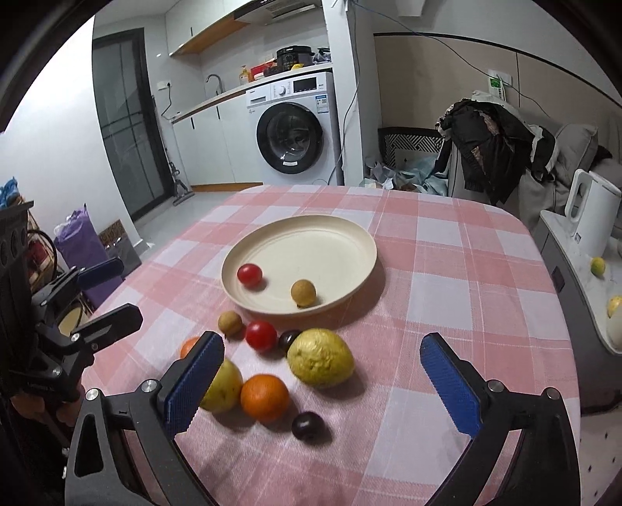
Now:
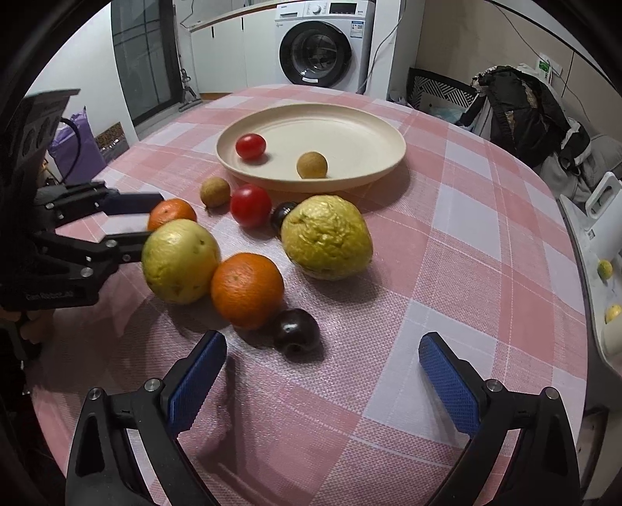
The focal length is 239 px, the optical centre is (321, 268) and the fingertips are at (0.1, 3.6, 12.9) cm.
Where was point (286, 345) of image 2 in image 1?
[304, 436]
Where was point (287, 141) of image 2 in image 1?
[278, 262]
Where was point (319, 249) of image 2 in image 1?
[314, 373]
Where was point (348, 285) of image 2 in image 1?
[342, 386]
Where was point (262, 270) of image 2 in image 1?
[276, 386]
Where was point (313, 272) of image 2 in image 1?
[314, 385]
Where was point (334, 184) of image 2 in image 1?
[322, 308]
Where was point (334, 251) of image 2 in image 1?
[325, 372]
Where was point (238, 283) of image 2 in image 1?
[260, 395]
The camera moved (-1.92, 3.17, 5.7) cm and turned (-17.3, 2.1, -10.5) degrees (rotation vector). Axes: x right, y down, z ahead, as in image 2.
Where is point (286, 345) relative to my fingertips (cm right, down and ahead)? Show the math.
Same point in image 1: (304, 436)
Lens distortion: too large to triangulate
Depth ≈ 11.2 cm
Right of the camera ≈ -1.7 cm
Down from the camera ≈ 3.8 cm
Offset = (right, down, depth) - fingertips = (-1.7, 3.8, 11.2) - (0.1, 3.6, 12.9) = (-1.8, 0.2, -1.7) cm
Between the fingers? yes
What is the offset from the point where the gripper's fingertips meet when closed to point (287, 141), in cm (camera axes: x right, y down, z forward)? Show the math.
Same point in image 1: (278, 262)
Lens distortion: too large to triangulate
Depth ≈ 24.8 cm
Right of the camera ≈ -4.0 cm
Down from the camera ≈ -14.8 cm
Offset = (right, down, depth) - fingertips = (-4.0, -14.8, 24.8) - (0.1, 3.6, 12.9) = (-4.1, -18.4, 11.9) cm
Between the fingers? no
